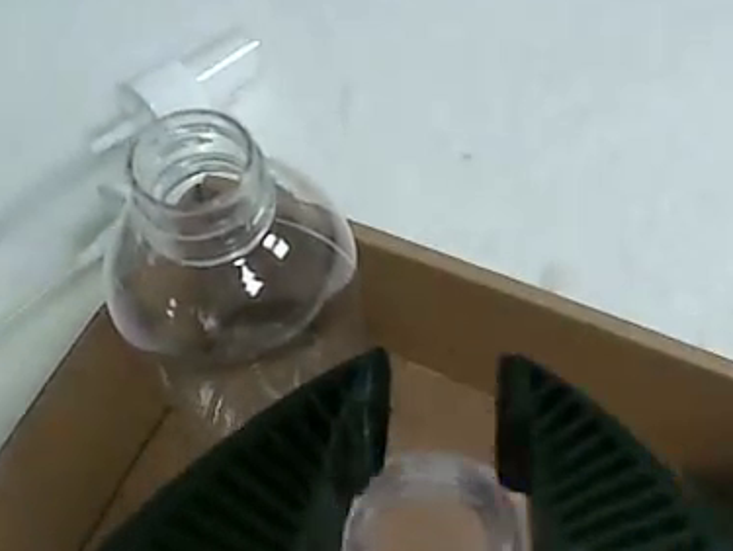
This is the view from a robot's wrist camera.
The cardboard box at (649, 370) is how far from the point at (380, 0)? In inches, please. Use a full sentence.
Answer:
The Euclidean distance from the point at (380, 0) to the cardboard box at (649, 370) measures 7.4 inches.
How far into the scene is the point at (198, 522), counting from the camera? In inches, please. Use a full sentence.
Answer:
From the lens, the point at (198, 522) is about 3.9 inches away.
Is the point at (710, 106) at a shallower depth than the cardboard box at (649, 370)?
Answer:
No
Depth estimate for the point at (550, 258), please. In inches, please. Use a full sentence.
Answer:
The estimated depth of the point at (550, 258) from the camera is 10.1 inches.
